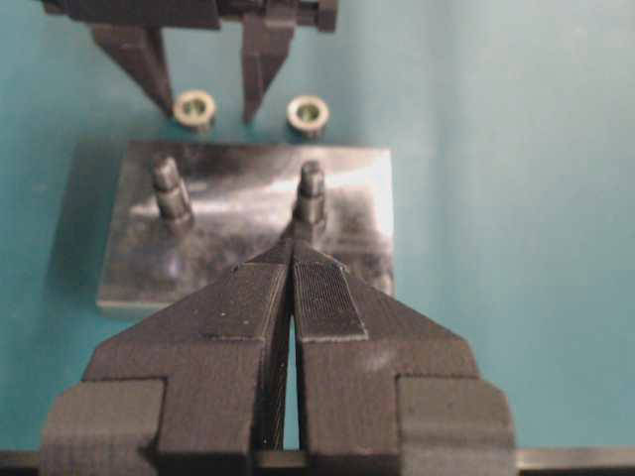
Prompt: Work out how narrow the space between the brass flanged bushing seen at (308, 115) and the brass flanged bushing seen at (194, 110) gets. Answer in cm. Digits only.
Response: 4.4

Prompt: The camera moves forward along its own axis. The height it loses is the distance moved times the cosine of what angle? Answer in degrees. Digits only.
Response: 27

